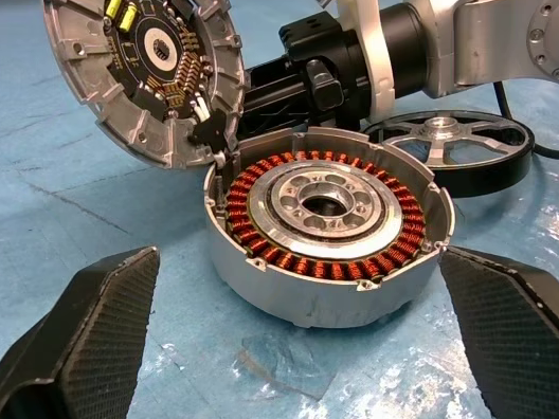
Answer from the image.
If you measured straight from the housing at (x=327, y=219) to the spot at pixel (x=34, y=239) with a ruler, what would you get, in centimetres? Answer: I get 12.2 centimetres.
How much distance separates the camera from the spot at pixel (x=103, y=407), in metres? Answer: Somewhere near 0.069 metres.
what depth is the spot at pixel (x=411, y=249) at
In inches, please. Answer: Close to 5.9 inches.
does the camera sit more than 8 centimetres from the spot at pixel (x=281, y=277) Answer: yes
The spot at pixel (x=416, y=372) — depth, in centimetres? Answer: Somewhere near 14.1 centimetres.
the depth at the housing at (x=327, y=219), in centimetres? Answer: 15.4 centimetres.
